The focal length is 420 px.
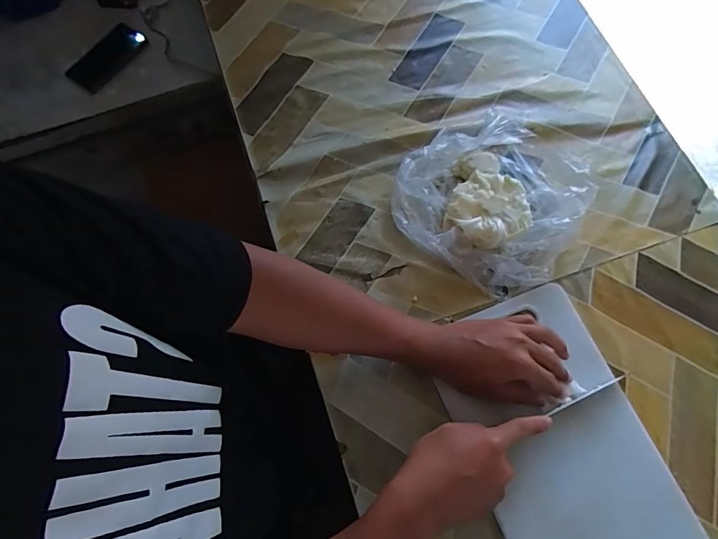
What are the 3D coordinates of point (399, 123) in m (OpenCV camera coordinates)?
(0.058, -0.212, 0.610)

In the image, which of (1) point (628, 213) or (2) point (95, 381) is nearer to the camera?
(2) point (95, 381)

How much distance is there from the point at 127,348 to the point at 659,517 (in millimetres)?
529

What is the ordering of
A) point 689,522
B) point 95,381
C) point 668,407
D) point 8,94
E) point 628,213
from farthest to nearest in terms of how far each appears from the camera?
point 8,94 → point 628,213 → point 668,407 → point 689,522 → point 95,381

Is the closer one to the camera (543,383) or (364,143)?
(543,383)

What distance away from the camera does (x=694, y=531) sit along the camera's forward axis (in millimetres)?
432

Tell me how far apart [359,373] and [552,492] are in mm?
245

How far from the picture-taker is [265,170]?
572 millimetres

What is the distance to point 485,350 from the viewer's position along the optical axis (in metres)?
0.442

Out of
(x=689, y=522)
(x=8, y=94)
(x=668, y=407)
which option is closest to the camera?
(x=689, y=522)

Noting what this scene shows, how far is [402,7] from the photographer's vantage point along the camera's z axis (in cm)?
68.0

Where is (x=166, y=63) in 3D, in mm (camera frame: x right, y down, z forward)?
(-398, -425, 870)

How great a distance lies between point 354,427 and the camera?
18.82 inches

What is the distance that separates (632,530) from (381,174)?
1.630 ft

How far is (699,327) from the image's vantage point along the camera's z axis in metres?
0.528

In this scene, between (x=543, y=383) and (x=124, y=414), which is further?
(x=543, y=383)

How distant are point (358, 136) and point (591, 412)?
1.497ft

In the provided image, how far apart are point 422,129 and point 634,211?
0.311 metres

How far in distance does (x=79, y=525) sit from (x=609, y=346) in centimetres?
54.8

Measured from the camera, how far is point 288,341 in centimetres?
42.6

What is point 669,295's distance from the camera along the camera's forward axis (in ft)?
1.769

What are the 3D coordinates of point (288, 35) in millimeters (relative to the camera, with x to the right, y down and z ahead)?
(-110, -364, 657)

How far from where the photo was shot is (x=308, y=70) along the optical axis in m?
0.635
